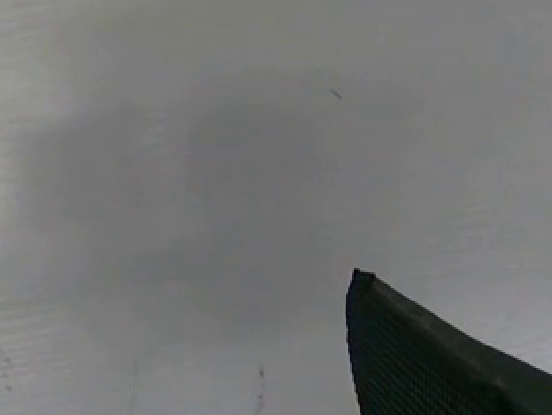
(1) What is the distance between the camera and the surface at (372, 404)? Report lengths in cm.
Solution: around 13.3 centimeters
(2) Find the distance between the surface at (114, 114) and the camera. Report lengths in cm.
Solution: around 30.4 centimeters
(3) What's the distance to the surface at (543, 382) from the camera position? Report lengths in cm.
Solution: around 9.5 centimeters
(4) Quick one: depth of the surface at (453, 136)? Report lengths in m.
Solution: around 0.337 meters
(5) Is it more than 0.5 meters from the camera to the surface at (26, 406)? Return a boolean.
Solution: false
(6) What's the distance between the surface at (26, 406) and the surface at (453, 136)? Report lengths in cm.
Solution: around 21.1 centimeters
